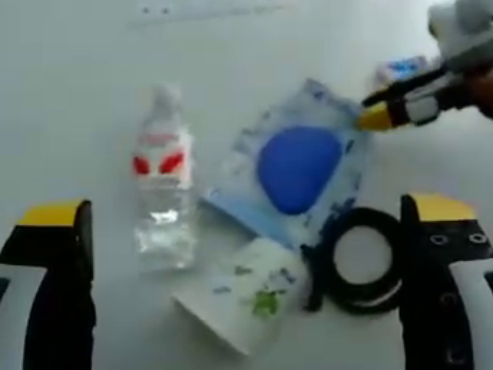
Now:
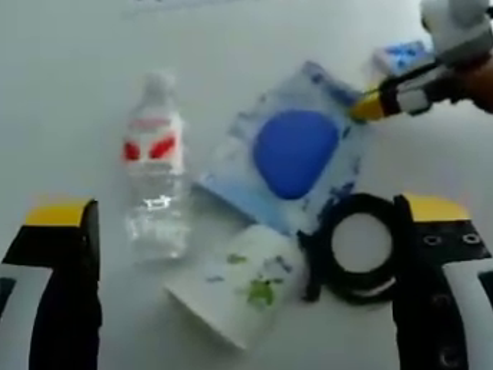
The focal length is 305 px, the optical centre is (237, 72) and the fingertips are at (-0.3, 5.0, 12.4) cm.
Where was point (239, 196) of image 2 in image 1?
[243, 211]
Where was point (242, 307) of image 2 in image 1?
[248, 316]
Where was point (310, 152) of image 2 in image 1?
[312, 168]
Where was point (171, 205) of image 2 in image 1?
[178, 219]
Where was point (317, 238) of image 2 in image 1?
[319, 251]
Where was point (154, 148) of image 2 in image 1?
[163, 163]
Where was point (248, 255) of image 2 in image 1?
[254, 267]
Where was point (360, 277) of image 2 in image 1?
[361, 288]
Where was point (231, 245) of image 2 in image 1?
[237, 258]
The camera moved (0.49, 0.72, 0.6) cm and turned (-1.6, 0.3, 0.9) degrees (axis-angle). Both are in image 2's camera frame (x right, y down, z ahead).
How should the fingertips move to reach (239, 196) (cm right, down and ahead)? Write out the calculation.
Same point in image 1: (243, 211)
Lens distortion: too large to triangulate
Depth by eye ≈ 24.5 cm
Right of the camera ≈ 0.1 cm
Down from the camera ≈ 10.5 cm
From the fingertips = (right, down, depth) - fingertips = (0.1, 10.5, 24.5) - (-0.3, 5.0, 12.4) = (0.4, 5.5, 12.1) cm
Is that point where the fingertips would close? no
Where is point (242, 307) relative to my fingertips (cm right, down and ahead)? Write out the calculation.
Same point in image 1: (248, 316)
Lens distortion: too large to triangulate
Depth by eye ≈ 14.2 cm
Right of the camera ≈ 0.3 cm
Down from the camera ≈ 14.0 cm
From the fingertips = (right, down, depth) - fingertips = (0.3, 14.0, 14.2) - (-0.3, 5.0, 12.4) = (0.6, 9.0, 1.8) cm
Is that point where the fingertips would close? no
